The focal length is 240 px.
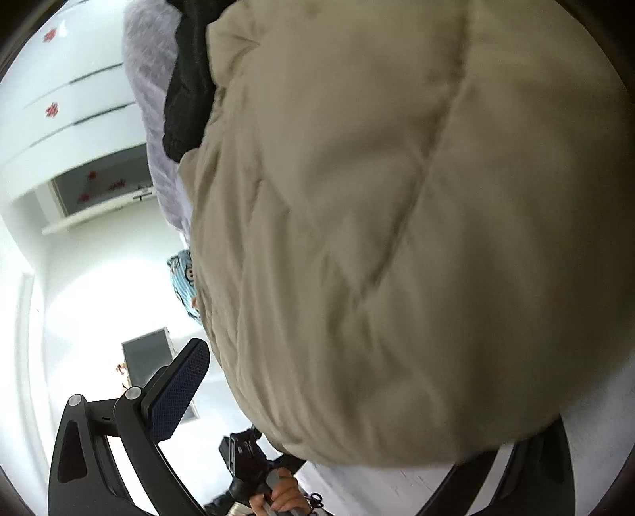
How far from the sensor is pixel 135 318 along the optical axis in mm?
1646

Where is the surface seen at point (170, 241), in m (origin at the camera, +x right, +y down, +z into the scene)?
(-1.513, -0.288, 2.212)

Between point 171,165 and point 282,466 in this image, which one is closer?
point 282,466

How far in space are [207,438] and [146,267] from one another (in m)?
1.659

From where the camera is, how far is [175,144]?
11.81 inches

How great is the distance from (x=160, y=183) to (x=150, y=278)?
152.6 cm

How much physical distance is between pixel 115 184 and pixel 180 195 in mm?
1826

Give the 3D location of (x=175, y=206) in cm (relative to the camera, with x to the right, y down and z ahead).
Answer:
(-59.1, -26.5, 87.8)

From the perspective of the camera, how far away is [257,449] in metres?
0.348

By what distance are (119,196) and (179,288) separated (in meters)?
1.867

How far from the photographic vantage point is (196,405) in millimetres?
1369

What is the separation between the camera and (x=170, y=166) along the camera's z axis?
0.692m

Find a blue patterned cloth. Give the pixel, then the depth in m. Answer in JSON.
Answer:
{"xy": [185, 274], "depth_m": 0.831}

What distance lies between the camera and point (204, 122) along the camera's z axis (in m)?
0.261

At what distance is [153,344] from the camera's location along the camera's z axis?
1546 mm

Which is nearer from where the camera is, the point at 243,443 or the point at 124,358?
the point at 243,443

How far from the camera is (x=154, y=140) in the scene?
61.4 cm

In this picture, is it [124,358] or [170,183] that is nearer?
[170,183]
